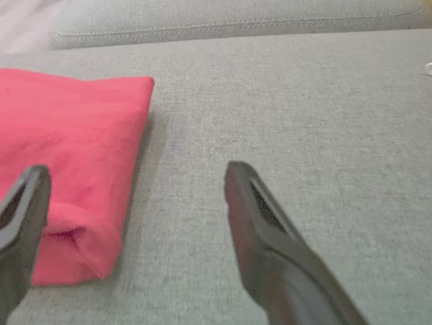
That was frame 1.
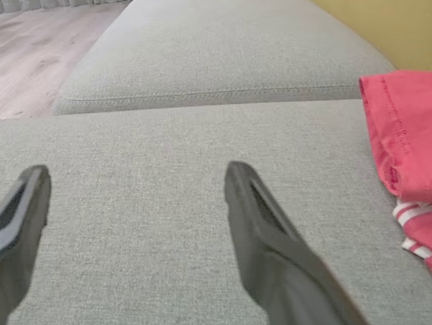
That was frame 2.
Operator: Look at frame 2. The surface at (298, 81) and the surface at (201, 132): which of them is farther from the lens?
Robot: The surface at (298, 81).
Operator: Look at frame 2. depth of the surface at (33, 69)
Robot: Approx. 192.4 centimeters.
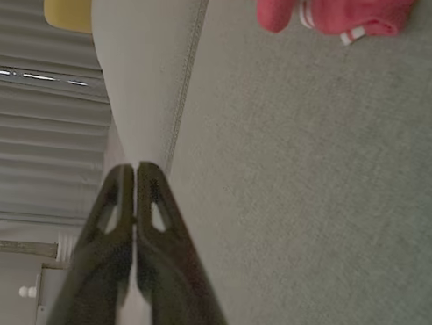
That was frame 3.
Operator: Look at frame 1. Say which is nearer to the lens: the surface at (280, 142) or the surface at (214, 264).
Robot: The surface at (214, 264).
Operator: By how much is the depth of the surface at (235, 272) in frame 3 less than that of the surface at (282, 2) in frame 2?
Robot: 79.4 centimeters.
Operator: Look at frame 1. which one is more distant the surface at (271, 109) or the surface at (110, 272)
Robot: The surface at (271, 109).
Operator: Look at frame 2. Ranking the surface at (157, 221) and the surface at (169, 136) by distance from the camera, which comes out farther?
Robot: The surface at (169, 136).
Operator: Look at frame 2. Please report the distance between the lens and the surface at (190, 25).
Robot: Approx. 86.8 centimeters.
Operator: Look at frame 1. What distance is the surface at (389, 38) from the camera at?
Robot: Approx. 41.6 centimeters.
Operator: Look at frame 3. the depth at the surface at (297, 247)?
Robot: Approx. 21.0 centimeters.
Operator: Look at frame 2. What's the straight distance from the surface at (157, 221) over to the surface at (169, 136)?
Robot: Approx. 12.9 centimeters.
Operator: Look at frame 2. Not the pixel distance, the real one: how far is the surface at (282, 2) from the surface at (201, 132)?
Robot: Approx. 75.7 centimeters.
